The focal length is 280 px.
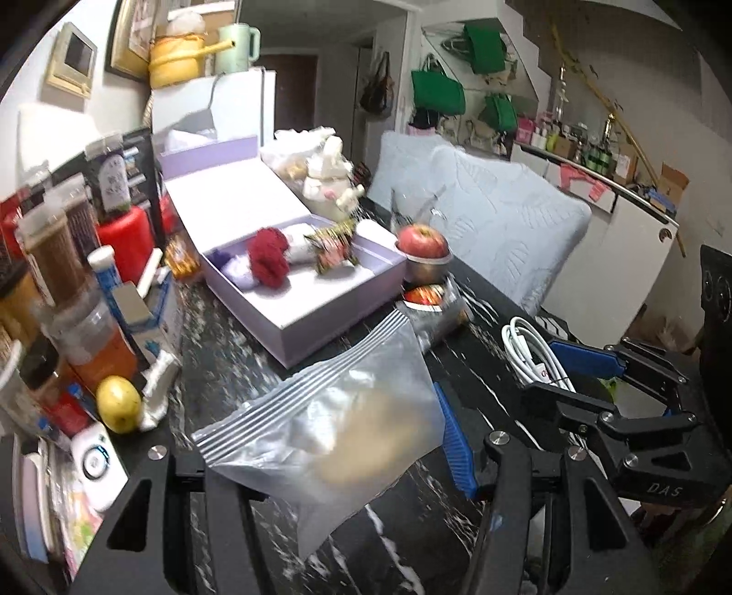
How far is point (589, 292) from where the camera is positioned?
4.032ft

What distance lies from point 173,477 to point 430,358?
30.0 centimetres

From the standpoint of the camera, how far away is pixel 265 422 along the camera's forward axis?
0.071m

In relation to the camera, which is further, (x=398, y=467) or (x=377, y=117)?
(x=377, y=117)

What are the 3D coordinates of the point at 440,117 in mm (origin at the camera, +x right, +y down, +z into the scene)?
(577, -1456, 1709)

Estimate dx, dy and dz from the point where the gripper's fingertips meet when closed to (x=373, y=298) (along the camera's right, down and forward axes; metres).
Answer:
(0.011, -0.049, 0.243)

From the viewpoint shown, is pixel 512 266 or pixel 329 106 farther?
pixel 329 106

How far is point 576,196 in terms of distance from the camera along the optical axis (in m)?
1.115

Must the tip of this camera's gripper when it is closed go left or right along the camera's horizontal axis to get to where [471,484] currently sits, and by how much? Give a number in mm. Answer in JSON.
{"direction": "right", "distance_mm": 30}

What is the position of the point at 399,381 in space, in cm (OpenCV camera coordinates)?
(1.3, 2.6, 10.0)

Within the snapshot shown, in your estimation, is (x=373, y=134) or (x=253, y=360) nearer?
(x=253, y=360)

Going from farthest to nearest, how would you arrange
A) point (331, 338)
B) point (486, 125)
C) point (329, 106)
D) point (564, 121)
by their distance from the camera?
point (329, 106) > point (486, 125) > point (564, 121) > point (331, 338)

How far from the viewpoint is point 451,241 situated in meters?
0.649

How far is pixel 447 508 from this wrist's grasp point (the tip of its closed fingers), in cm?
16.2

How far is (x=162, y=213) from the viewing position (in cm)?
40.5

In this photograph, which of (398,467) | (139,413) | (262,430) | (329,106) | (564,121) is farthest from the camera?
(329,106)

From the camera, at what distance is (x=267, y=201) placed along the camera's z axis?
0.469 meters

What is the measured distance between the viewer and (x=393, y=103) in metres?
1.775

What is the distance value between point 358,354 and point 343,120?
3.583 m

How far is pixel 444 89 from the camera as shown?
1.513 meters

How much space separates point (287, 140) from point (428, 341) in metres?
0.542

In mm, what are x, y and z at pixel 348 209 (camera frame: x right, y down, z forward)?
(-32, -197, 529)

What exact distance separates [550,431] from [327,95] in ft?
13.088

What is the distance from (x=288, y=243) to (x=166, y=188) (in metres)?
0.279

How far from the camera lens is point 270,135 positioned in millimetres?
948

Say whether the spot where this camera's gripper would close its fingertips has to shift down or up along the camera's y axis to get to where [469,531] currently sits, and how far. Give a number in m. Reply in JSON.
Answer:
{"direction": "down", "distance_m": 0.151}

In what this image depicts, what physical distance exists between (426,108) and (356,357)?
2.155 meters
